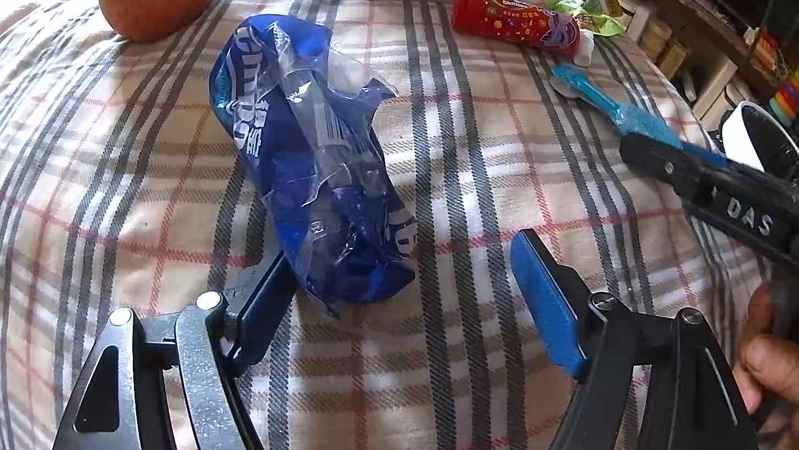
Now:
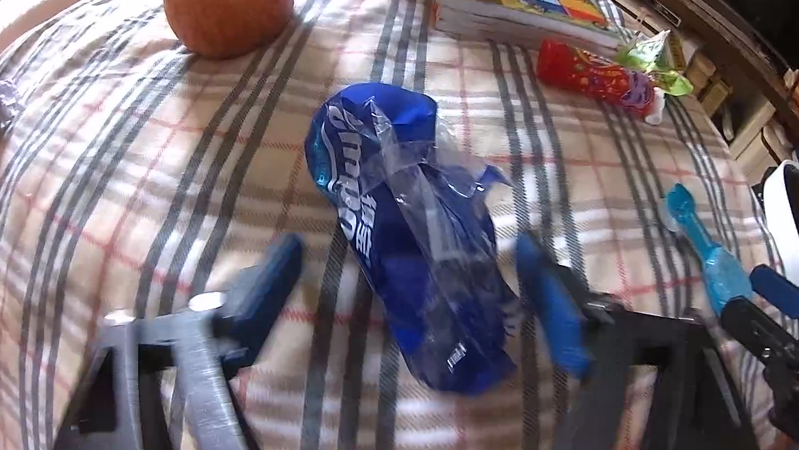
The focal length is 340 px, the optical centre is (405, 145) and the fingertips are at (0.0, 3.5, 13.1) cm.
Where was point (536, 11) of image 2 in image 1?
out of view
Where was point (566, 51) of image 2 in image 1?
out of view
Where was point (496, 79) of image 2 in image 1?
[405, 30]
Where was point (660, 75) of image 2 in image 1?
[589, 17]
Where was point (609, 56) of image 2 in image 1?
[529, 2]
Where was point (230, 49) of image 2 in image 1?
[157, 31]
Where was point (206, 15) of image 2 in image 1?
[132, 1]
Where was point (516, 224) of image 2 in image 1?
[415, 159]
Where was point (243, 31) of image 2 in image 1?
[167, 13]
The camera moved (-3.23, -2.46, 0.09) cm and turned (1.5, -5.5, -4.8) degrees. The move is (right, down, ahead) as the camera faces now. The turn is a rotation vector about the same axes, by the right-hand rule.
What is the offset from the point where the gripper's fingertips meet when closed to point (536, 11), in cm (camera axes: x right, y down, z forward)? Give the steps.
In image 1: out of view, so can't triangulate
Estimated depth ≈ 23.0 cm
Right of the camera ≈ 10.0 cm
Down from the camera ≈ -10.2 cm
Offset = (right, down, depth) - fingertips = (10.0, -10.2, 23.0) - (0.0, 3.5, 13.1) = (10.0, -13.7, 9.9) cm
Is that point where the fingertips would close? no
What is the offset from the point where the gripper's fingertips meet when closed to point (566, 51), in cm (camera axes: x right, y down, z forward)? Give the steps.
In image 1: out of view, so can't triangulate
Estimated depth ≈ 20.0 cm
Right of the camera ≈ 10.6 cm
Down from the camera ≈ -6.2 cm
Offset = (right, down, depth) - fingertips = (10.6, -6.2, 20.0) - (0.0, 3.5, 13.1) = (10.6, -9.7, 6.9) cm
Is that point where the fingertips would close? no
